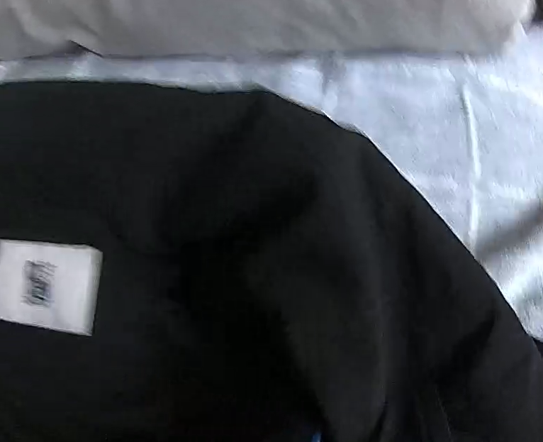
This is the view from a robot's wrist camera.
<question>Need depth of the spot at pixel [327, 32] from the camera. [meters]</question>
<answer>The camera is 0.239 meters from the spot at pixel [327, 32].</answer>
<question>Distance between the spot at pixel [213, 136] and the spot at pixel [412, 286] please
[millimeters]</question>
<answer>My estimate is 88 millimeters.</answer>
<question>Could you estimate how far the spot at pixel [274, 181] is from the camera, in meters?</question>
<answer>Its depth is about 0.139 meters.</answer>
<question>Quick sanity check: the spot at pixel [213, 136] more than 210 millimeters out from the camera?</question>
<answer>No.</answer>
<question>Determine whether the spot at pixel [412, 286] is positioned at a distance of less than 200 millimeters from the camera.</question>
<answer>Yes.</answer>
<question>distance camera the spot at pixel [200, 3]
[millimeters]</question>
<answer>Somewhere near 242 millimeters.</answer>
